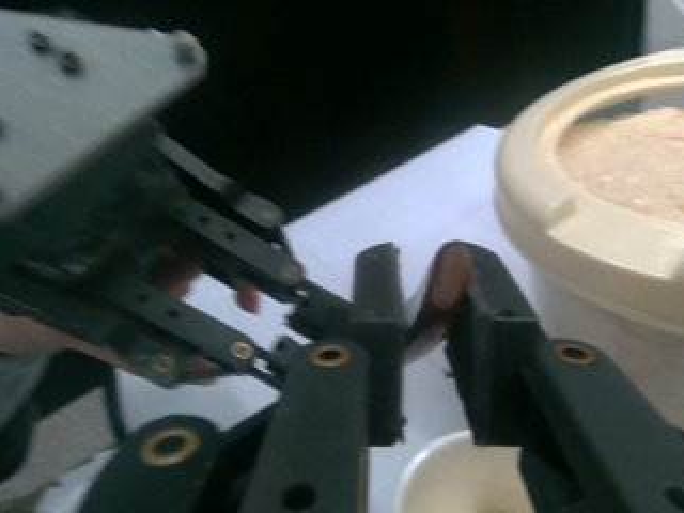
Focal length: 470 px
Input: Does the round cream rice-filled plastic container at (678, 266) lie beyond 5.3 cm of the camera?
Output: yes
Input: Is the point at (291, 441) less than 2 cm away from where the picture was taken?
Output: no
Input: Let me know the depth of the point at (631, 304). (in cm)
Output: Close to 12.7 cm.
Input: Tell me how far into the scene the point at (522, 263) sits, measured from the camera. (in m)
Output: 0.360 m or so.
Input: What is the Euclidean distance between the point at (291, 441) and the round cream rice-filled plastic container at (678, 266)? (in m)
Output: Just about 0.116 m.
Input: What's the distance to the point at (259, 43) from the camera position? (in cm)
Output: It's about 109.4 cm away.
